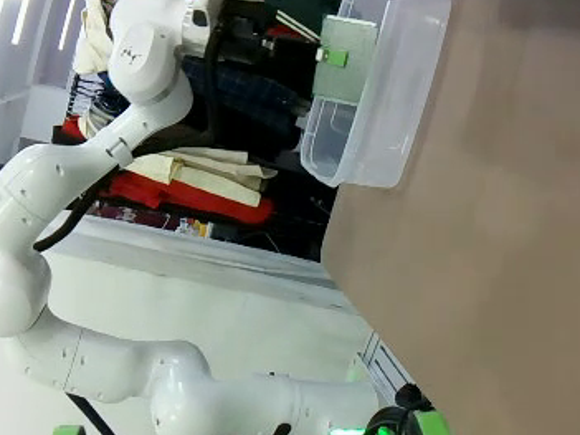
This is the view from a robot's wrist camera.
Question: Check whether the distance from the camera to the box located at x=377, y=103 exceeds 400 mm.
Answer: yes

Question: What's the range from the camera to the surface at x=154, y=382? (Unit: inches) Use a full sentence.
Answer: The depth of the surface at x=154, y=382 is 36.0 in.

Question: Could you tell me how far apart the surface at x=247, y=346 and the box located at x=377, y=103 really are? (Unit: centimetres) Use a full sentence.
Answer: The straight-line distance between the surface at x=247, y=346 and the box located at x=377, y=103 is 143.1 cm.

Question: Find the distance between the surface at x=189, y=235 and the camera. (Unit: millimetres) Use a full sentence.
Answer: The depth of the surface at x=189, y=235 is 2408 mm.

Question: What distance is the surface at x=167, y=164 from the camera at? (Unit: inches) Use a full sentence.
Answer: Seen from the camera, the surface at x=167, y=164 lies at a depth of 73.5 in.

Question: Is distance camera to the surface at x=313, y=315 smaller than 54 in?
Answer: no

